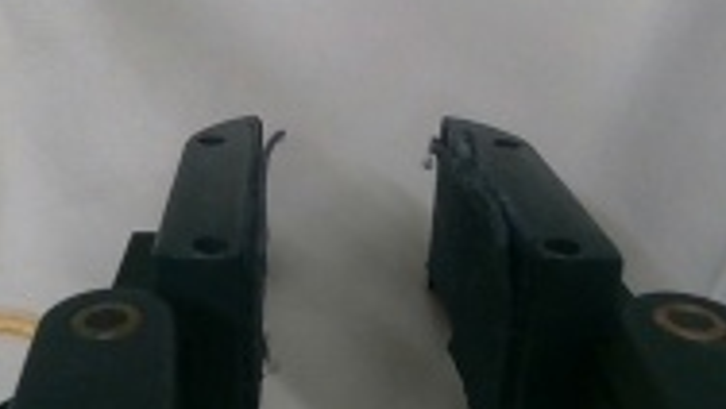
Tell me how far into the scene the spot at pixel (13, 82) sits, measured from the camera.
about 0.153 meters

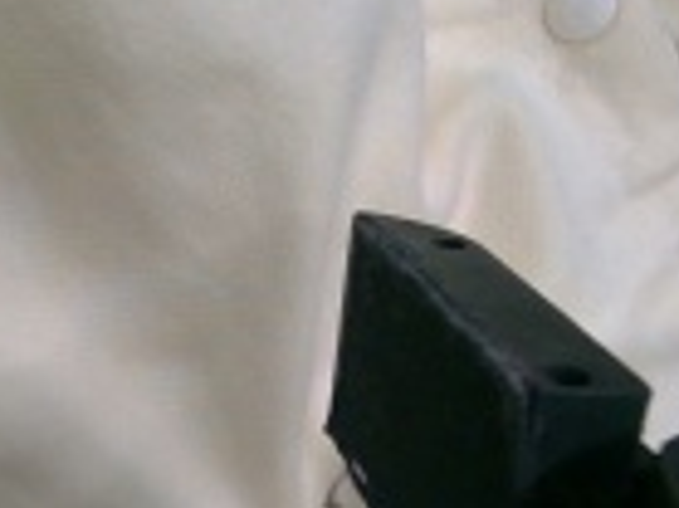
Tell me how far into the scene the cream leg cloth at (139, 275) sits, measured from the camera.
about 0.141 meters

